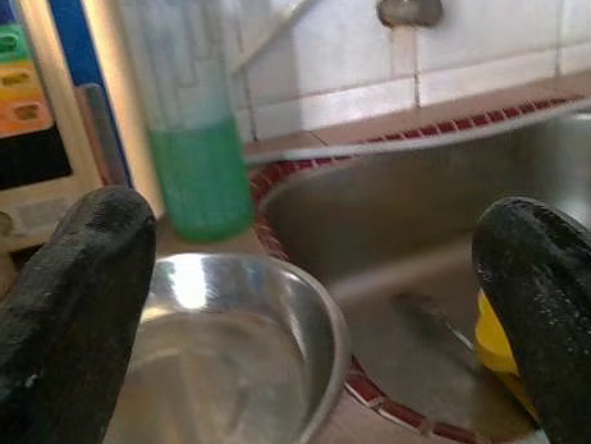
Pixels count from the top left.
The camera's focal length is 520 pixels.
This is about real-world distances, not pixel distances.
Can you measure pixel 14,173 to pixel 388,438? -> 25.6 cm
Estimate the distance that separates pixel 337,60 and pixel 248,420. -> 40.6 cm
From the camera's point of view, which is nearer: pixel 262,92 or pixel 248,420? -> pixel 248,420
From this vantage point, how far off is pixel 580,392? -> 7.2 cm
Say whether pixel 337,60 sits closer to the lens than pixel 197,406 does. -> no
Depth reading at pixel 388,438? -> 20.7 cm
